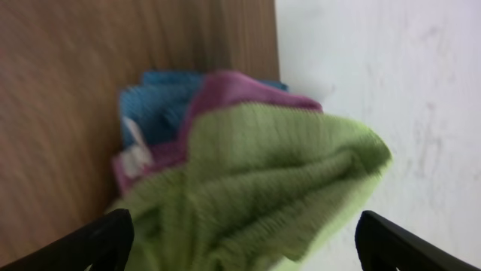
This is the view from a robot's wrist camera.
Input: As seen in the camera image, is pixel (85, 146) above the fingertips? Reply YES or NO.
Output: YES.
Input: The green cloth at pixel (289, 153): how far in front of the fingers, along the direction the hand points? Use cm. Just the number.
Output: 5.9
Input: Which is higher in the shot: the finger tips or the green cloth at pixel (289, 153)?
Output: The green cloth at pixel (289, 153).
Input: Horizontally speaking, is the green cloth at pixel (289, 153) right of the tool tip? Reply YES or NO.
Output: YES.
